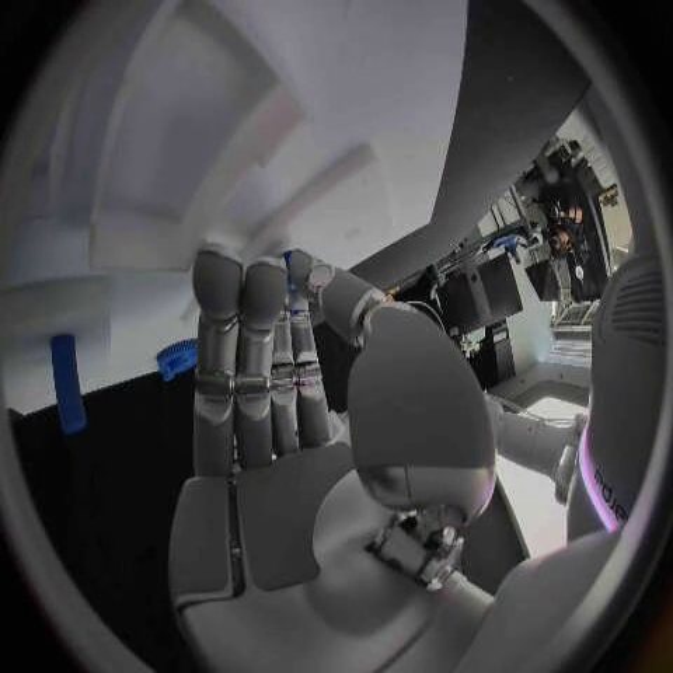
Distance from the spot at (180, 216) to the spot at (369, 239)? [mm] 155 millimetres
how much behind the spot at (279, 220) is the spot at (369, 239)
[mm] 78 millimetres
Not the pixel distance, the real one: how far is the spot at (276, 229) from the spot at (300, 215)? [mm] 15 millimetres
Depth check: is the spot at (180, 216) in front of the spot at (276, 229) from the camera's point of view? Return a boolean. True
